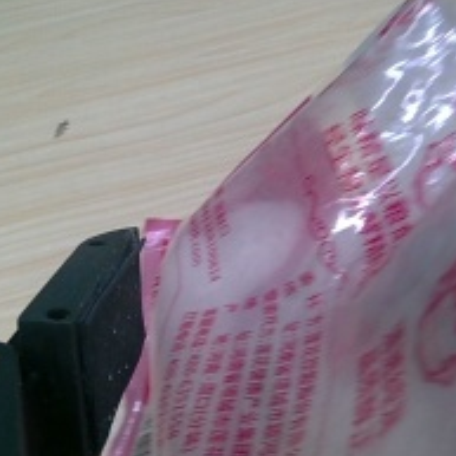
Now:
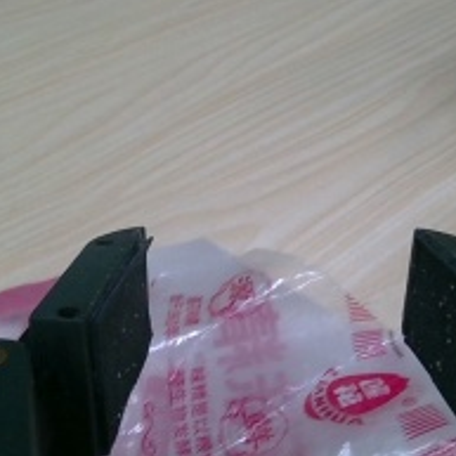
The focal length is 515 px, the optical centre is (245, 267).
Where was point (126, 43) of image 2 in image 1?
[374, 22]
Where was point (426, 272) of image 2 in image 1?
on the gripper
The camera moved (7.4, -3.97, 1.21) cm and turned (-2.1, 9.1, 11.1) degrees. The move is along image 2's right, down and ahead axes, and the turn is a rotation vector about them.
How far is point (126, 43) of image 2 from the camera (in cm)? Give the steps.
In image 1: (374, 22)
Lens distortion: small
With the camera's turn undone = (374, 22) rotated by (2.1, -9.1, -11.1) degrees = (241, -9)
Disparity in x = 241 - 126 = 115 px
Pixels from centre = 241 - 245 = -4 px
Depth = (focal length * move right - pixels from centre * move ahead) / disparity = (515 * 7.4 - (-4) * 1.21) / 115 = (3811 - (-4.84)) / 115 = 3815.84 / 115 = 33.2 cm
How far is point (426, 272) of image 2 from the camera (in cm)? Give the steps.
In image 1: it moves with the camera, so can't triangulate
Depth ~ 9.7 cm
